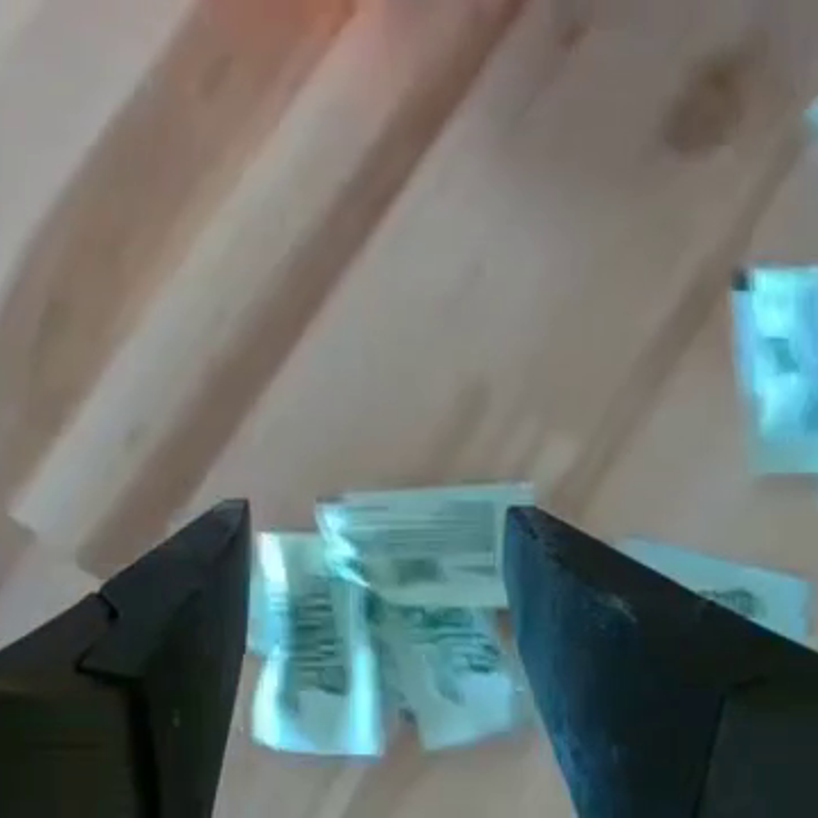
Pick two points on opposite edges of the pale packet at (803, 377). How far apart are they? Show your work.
Real size ≈ 6.2 cm
Opposite edges: (799, 269), (808, 471)
Size in pixels = √((808 − 799)² + (471 − 269)²) = 202 px
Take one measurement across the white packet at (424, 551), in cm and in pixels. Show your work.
Real size ≈ 3.3 cm
Opposite edges: (424, 489), (424, 605)
Size in pixels = 605 − 489 = 116 px
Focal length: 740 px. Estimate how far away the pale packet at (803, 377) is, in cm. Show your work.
Depth = focal length × real size ÷ size in pixels = 740 × 6.2 ÷ 202 = 22.7 cm
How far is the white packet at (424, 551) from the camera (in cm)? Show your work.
Depth = focal length × real size ÷ size in pixels = 740 × 3.3 ÷ 116 = 21.1 cm
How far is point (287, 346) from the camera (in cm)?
22.4
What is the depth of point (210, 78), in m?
0.230
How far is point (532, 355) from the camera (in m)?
0.223
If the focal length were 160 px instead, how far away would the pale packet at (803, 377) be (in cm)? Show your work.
Depth = focal length × real size ÷ size in pixels = 160 × 6.2 ÷ 202 = 4.9 cm
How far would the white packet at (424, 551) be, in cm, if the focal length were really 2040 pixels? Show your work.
Depth = focal length × real size ÷ size in pixels = 2040 × 3.3 ÷ 116 = 58.0 cm
